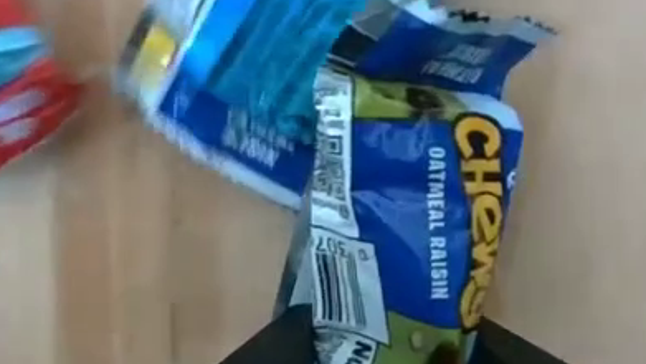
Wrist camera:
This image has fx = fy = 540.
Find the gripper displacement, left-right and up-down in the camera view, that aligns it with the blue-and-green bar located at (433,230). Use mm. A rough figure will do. 5 millimetres right / 30 millimetres up.
